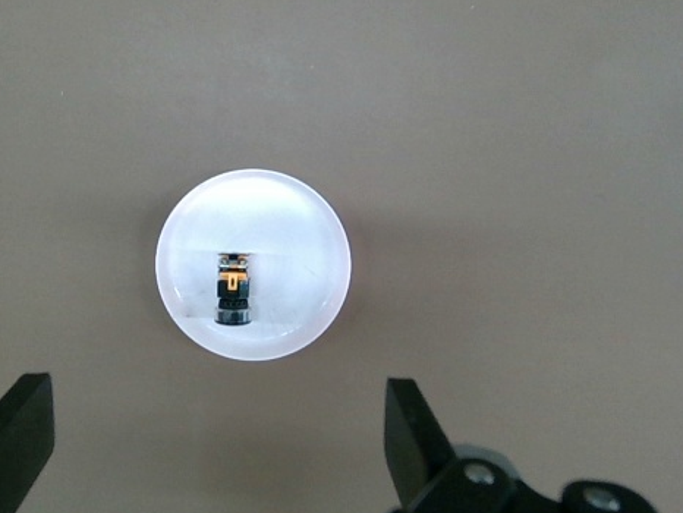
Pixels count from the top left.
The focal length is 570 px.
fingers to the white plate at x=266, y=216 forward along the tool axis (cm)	38.2
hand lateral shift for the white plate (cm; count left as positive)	-1.9
